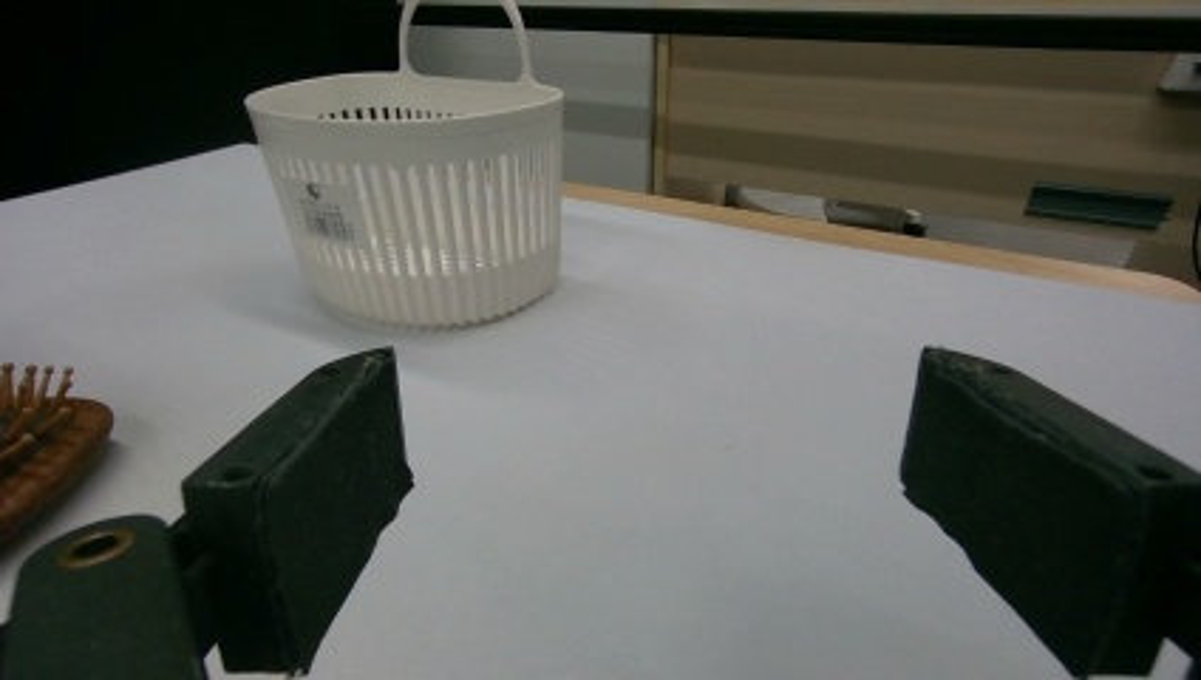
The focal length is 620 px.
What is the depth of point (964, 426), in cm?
8.6
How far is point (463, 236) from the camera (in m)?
0.278
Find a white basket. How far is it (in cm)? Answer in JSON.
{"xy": [414, 160], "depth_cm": 25.3}
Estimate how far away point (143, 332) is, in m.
0.303
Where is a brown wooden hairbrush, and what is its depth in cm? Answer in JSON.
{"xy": [55, 426], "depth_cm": 20.9}
